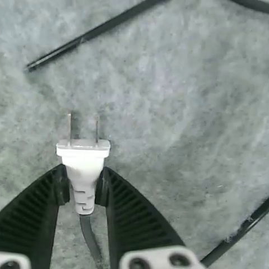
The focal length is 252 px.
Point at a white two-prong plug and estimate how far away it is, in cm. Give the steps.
Position in the image: (82, 163)
Edges: (61, 159), (102, 170)
Size in pixels = sqrt((102 - 61)^2 + (170 - 159)^2) = 42 px
Real size: about 2.0 cm
Depth = focal length * real size / size in pixels = 252 * 2.0 / 42 = 12.0 cm
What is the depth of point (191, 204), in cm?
15.0
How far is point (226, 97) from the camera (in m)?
0.125
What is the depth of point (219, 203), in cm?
15.2
